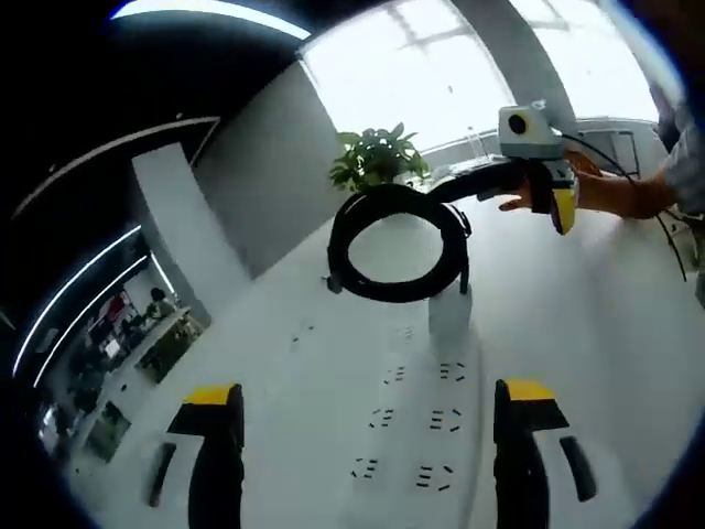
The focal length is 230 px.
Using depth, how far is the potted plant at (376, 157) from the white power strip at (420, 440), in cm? 78.8 cm
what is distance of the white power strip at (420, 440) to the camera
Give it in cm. 13.0 cm
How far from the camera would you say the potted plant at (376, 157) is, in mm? 719 mm
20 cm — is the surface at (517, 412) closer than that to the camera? yes
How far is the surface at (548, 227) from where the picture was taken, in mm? 302 mm
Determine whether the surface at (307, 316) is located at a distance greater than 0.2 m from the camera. yes
